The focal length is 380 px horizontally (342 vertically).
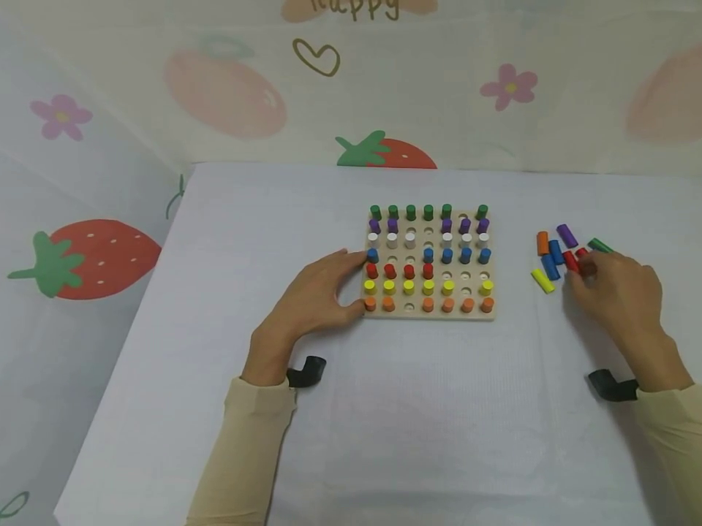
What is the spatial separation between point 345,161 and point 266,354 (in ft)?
1.242

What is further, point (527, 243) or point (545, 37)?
point (527, 243)

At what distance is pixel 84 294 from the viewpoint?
2.319ft

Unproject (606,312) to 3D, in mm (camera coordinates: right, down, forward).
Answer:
(289, 62, 391)

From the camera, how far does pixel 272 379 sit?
44.4cm

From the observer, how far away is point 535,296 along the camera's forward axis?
0.502 m

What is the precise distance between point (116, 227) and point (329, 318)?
17.59 inches

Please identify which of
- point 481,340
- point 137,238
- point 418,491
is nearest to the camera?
point 418,491

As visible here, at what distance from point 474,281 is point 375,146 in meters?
0.283

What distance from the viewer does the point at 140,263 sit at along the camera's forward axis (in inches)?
29.94

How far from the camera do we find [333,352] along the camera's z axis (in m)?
0.522

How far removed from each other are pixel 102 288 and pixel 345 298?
0.461m

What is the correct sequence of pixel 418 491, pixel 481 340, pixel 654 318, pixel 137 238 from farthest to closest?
pixel 137 238 → pixel 481 340 → pixel 418 491 → pixel 654 318

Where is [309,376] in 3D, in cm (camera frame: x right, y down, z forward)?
(-5.1, 16.0, 48.9)

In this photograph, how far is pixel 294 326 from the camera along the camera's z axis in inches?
17.96

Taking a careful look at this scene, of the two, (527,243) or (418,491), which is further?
(527,243)

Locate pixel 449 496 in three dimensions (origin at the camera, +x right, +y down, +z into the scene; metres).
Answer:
(0.114, 0.301, 0.424)

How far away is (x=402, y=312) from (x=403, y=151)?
289 mm

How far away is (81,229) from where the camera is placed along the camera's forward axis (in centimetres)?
64.7

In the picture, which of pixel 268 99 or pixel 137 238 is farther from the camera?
pixel 137 238

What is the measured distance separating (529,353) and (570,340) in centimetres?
5.7

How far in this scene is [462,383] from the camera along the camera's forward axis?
18.83 inches

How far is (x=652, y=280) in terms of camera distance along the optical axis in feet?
1.343
